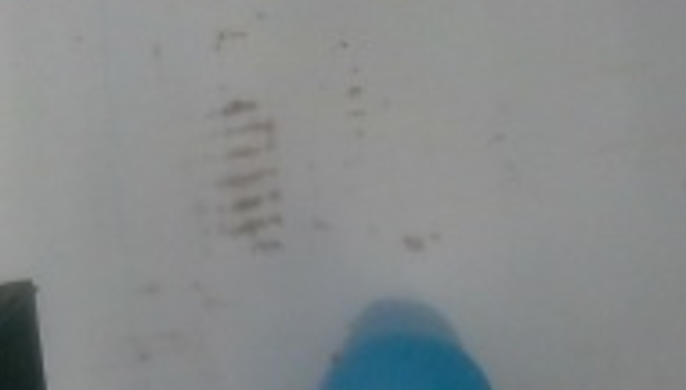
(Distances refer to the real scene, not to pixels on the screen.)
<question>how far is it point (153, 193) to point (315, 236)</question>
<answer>Around 8.0 centimeters</answer>
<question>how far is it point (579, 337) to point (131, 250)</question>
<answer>Around 21.0 centimeters</answer>
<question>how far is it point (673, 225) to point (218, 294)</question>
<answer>Around 20.7 centimeters</answer>
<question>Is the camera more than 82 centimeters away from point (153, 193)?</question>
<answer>No</answer>
